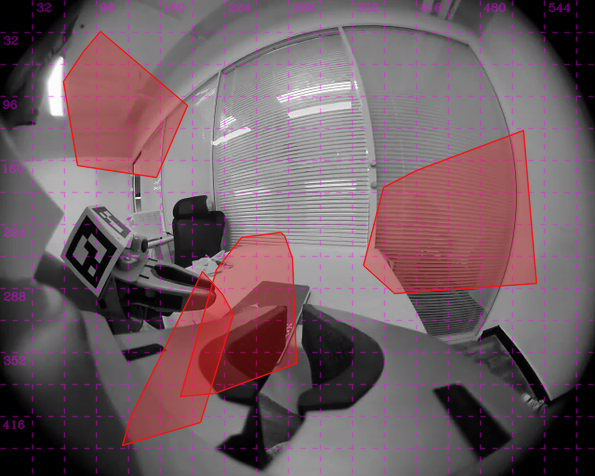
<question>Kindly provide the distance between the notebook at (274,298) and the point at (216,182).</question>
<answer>~1001 millimeters</answer>
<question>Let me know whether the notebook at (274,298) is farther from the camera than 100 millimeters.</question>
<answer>yes</answer>
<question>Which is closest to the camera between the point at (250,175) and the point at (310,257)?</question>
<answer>the point at (310,257)</answer>
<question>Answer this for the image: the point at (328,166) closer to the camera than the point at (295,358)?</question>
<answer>no</answer>
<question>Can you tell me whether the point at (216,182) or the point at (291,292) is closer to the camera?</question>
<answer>the point at (291,292)</answer>
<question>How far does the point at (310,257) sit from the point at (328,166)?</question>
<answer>~463 millimeters</answer>
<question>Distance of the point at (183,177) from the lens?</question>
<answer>~1056 millimeters</answer>
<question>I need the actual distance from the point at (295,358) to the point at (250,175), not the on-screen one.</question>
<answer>~913 millimeters</answer>
